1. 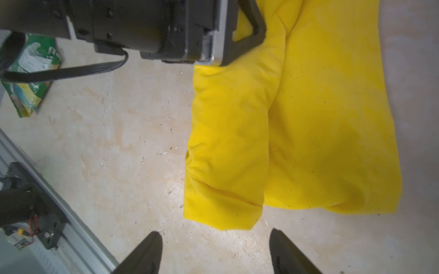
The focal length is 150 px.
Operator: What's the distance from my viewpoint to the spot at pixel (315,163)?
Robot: Roughly 0.165 metres from the viewpoint.
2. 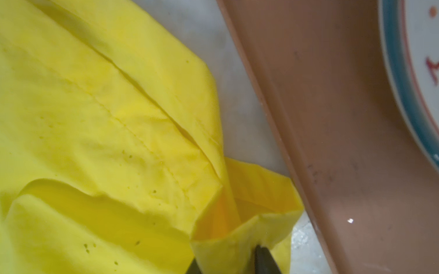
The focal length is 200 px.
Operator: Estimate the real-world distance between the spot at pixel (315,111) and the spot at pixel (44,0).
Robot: Best guess: 0.169 metres.
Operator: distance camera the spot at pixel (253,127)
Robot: Around 0.112 metres.
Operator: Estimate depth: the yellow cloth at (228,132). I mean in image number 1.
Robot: About 0.136 metres from the camera.
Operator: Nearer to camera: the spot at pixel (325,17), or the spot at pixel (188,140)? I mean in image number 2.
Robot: The spot at pixel (325,17) is closest.
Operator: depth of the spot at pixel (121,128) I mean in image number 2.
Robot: The spot at pixel (121,128) sits about 0.129 metres away.
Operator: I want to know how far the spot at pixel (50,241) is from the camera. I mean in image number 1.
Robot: Close to 0.290 metres.
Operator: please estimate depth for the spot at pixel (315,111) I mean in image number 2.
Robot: Its depth is about 0.100 metres.
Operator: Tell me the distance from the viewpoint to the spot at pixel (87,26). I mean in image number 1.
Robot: About 0.084 metres from the camera.
